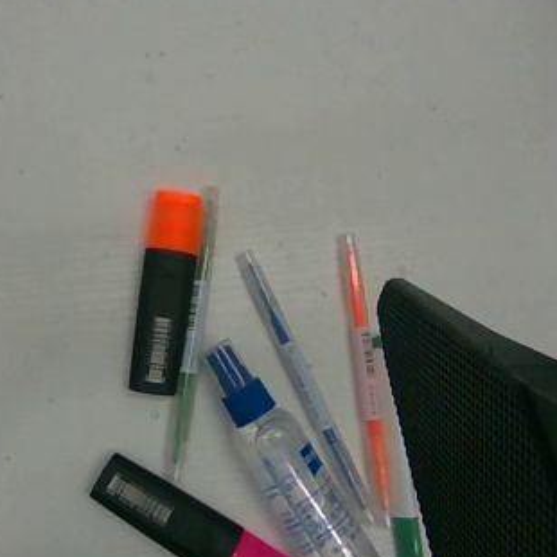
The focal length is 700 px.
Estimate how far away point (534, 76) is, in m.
0.439
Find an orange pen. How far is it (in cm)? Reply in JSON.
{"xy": [351, 261], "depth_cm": 38.4}
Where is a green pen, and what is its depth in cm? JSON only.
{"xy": [194, 335], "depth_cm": 35.7}
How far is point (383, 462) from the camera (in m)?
0.358
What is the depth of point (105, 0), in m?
0.405
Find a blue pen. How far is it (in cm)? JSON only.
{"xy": [299, 369], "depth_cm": 36.2}
